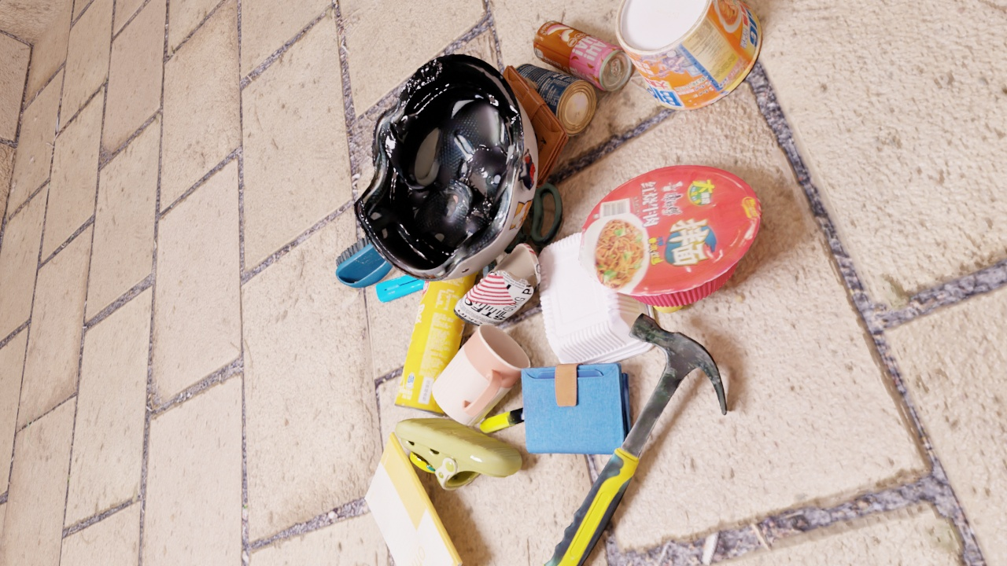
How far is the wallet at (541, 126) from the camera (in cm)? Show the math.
Edge pixels: (509, 65), (545, 181)
Physical size: about 16.0 cm
Size in pixels = sqrt((545 - 509)^2 + (181 - 65)^2) = 121 px
Focal length: about 720 px
Distance = focal length * physical size / size in pixels = 720 * 16.0 / 121 = 95.2 cm
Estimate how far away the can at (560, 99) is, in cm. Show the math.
Edge pixels: (524, 63), (579, 132)
Physical size: about 12.0 cm
Size in pixels = sqrt((579 - 524)^2 + (132 - 63)^2) = 88 px
Distance = focal length * physical size / size in pixels = 720 * 12.0 / 88 = 98.2 cm
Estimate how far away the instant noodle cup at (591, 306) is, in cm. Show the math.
Edge pixels: (579, 232), (579, 363)
Physical size: about 15.8 cm
Size in pixels = 363 - 232 = 131 px
Distance = focal length * physical size / size in pixels = 720 * 15.8 / 131 = 86.8 cm
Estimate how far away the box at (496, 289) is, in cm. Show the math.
Edge pixels: (462, 319), (534, 251)
Physical size: about 12.7 cm
Size in pixels = sqrt((534 - 462)^2 + (319 - 251)^2) = 99 px
Distance = focal length * physical size / size in pixels = 720 * 12.7 / 99 = 92.4 cm
